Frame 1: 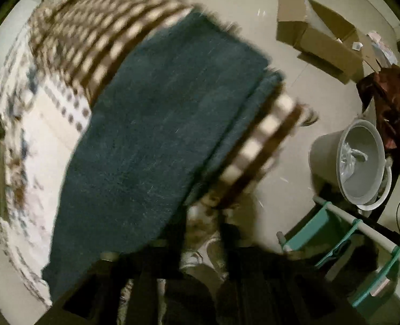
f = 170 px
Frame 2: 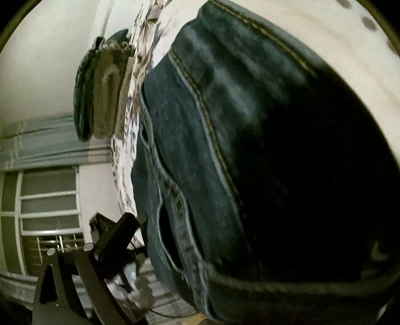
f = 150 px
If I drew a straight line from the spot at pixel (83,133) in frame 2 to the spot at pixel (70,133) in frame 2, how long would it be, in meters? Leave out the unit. 1.867
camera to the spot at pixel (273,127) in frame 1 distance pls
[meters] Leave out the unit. 0.149
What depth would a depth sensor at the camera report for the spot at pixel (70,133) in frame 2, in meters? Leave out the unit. 1.529
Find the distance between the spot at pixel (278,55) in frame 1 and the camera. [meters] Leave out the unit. 0.156
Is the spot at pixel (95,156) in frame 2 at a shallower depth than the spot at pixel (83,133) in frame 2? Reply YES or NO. NO.
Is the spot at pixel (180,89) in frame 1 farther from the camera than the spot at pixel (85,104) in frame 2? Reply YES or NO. NO.
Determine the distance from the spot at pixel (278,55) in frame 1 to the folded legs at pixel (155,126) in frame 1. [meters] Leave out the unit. 0.171
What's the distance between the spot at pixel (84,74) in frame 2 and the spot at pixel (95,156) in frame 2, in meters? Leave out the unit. 1.720
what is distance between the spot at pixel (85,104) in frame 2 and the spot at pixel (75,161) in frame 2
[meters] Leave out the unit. 1.704
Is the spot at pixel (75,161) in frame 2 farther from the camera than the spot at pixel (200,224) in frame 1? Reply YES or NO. YES.
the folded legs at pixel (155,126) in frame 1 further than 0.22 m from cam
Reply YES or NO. NO.
